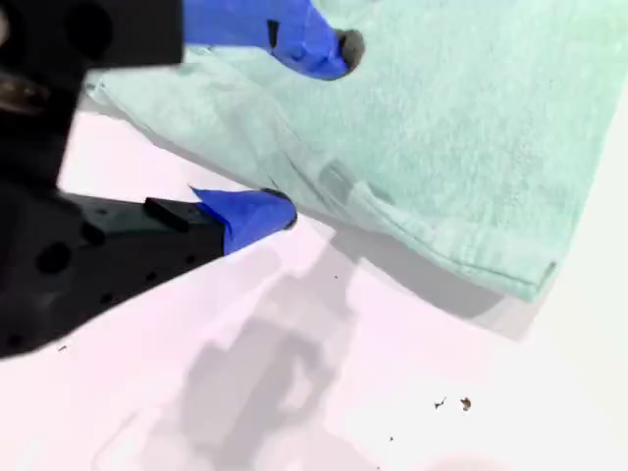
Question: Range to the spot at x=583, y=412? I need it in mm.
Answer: 108 mm

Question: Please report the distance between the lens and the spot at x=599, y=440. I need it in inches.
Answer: 4.1 in

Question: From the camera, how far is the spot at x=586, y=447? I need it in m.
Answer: 0.105 m

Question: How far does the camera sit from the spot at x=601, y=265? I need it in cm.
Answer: 11.8 cm

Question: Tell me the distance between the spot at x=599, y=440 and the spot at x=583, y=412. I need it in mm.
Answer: 7 mm

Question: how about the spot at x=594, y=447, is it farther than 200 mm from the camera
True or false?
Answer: false

